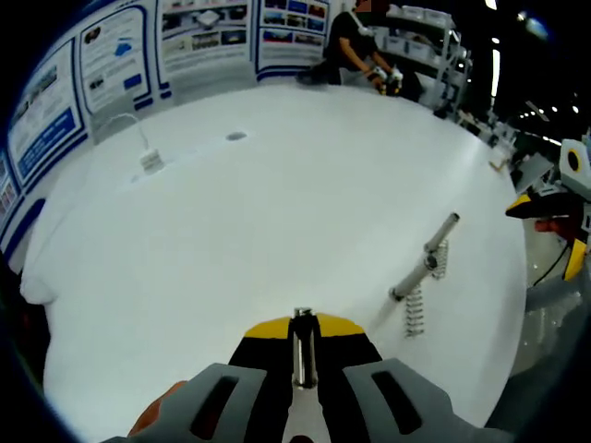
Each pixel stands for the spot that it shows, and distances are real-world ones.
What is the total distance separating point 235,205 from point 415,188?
0.266m

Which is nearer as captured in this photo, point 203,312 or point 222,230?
point 203,312

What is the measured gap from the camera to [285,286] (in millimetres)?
159

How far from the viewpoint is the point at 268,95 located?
64.0 centimetres

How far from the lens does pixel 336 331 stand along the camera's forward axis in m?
0.081

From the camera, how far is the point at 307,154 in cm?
30.7

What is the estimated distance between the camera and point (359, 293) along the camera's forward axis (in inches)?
6.19

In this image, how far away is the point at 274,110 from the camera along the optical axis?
0.481 m

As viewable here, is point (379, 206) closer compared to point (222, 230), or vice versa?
point (222, 230)

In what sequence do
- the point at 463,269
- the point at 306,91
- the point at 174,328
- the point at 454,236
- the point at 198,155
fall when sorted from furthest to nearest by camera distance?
the point at 306,91, the point at 198,155, the point at 454,236, the point at 463,269, the point at 174,328

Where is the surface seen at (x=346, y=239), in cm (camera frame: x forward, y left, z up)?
(19.6, -4.9, -1.4)

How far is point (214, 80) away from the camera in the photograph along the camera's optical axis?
654mm

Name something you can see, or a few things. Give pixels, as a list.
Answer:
- person (356,41)

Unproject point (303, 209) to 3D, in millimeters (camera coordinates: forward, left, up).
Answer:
(221, -6, 19)

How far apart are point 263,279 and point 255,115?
1.453 ft

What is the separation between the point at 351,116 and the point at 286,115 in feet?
0.632

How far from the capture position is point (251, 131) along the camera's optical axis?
366 millimetres

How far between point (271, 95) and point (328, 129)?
42.6 cm
